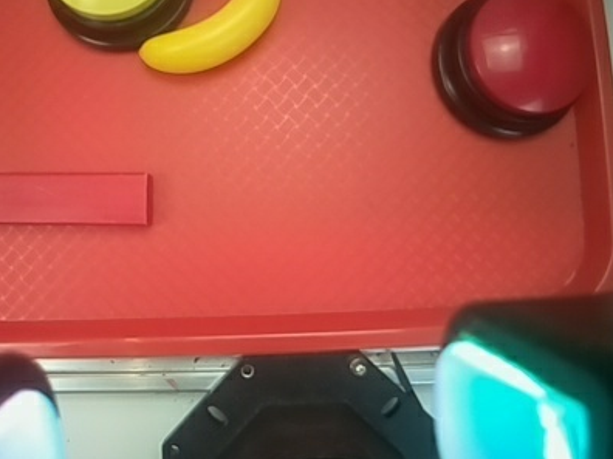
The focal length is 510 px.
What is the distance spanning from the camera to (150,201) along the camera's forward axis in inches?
11.06

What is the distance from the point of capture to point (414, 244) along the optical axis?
0.987 feet

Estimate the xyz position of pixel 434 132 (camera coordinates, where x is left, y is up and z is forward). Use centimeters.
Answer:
(-7.5, 5.7, 30.4)

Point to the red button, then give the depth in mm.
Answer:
(514, 59), 280 mm

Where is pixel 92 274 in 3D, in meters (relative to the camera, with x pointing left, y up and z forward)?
(0.121, -0.026, 0.280)

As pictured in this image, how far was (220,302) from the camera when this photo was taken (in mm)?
288

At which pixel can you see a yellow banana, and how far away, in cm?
(217, 23), 27.8 cm

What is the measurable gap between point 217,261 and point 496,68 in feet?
0.614

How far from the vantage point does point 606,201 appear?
302mm

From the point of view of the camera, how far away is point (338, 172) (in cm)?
29.7

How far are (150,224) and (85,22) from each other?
119mm

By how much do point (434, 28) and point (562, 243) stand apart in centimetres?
14.9

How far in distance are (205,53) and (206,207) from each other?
0.088 m

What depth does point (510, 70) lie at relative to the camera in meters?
0.280

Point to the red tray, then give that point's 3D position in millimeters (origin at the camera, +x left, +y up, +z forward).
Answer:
(296, 274), at (5, -26, 293)

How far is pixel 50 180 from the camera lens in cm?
27.0

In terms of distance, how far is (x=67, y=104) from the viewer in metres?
0.279

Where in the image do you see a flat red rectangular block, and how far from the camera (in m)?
(71, 198), 0.271 m
